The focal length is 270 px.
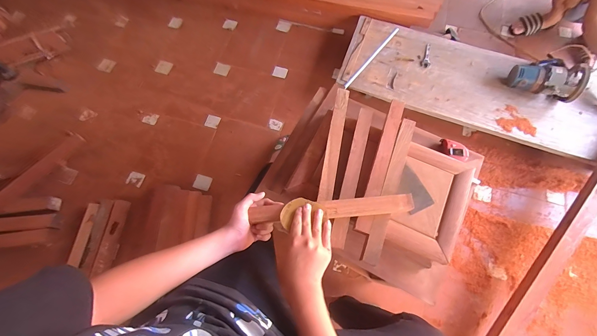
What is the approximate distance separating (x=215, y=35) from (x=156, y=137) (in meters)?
0.688

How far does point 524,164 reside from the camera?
1197mm

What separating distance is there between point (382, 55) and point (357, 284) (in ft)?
3.453

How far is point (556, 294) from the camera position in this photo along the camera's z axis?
3.363ft

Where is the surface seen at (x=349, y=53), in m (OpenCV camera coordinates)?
(0.248, -0.560, 1.304)

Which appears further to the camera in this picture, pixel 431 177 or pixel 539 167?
pixel 539 167

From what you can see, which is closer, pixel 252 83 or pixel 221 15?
pixel 252 83

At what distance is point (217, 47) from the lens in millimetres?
1487

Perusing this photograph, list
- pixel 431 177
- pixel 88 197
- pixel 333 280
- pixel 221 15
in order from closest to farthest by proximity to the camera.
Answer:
pixel 431 177, pixel 333 280, pixel 88 197, pixel 221 15

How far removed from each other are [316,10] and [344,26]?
178mm

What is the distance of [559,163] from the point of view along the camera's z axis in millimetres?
1211

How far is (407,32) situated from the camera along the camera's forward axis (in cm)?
136.9

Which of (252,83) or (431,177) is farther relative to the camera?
(252,83)

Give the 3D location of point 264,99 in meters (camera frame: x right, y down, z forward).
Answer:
(-0.169, -0.342, 1.321)

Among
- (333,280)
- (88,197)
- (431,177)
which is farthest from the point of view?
(88,197)

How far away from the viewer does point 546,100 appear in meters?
1.194

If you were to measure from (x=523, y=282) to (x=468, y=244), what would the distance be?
7.96 inches

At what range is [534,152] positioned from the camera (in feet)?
4.012

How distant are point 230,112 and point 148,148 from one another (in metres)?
0.431

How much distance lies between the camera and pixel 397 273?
1.921ft

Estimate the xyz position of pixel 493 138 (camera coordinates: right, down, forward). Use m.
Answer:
(0.926, -0.138, 1.264)

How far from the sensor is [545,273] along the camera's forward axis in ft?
3.030

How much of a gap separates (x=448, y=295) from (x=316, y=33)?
1.452 m
